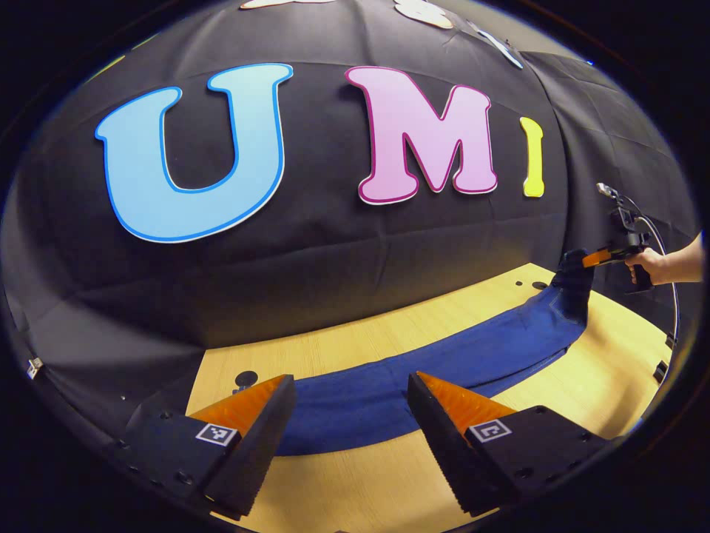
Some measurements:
> Figure out whether the wooden table at (395, 326) or the spot at (343, 179) is nearer the camera.
The spot at (343, 179)
> Need depth of the jeans at (395, 377) from the camera.
About 15.2 inches
> dist the spot at (264, 208) to the spot at (425, 340)?
About 17.0 inches
> What depth would a depth sensor at the camera report for the spot at (222, 353)?
About 19.0 inches
> Distance, the spot at (490, 331) to the jeans at (395, 377)?
About 9.8 inches
> what is distance of the spot at (444, 373) to the camera
About 14.6 inches
> How far off is the spot at (425, 340) from whoever took this picture?
About 18.8 inches
> distance from camera to the spot at (490, 331)?
About 17.7 inches
